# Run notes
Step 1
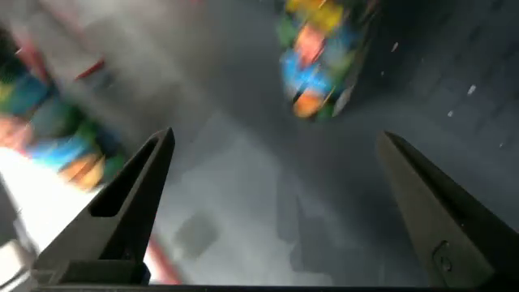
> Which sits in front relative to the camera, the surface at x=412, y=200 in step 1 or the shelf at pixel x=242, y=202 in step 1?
the surface at x=412, y=200 in step 1
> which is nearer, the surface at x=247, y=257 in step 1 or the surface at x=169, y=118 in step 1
the surface at x=247, y=257 in step 1
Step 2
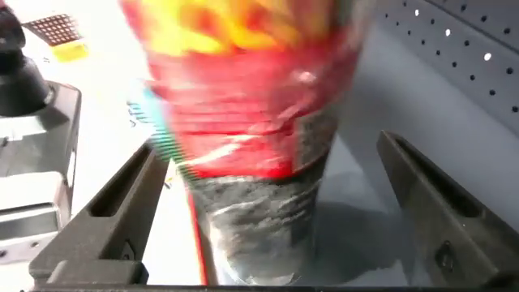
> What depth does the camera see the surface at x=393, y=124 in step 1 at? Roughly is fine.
297 millimeters
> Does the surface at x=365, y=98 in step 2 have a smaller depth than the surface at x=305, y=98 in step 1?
no
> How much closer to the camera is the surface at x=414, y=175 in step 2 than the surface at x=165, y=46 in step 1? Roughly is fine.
294 millimeters
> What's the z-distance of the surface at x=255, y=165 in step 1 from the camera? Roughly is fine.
296 millimeters
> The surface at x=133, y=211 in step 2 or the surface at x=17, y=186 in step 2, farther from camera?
the surface at x=17, y=186 in step 2
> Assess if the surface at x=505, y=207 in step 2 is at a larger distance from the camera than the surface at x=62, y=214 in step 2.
no
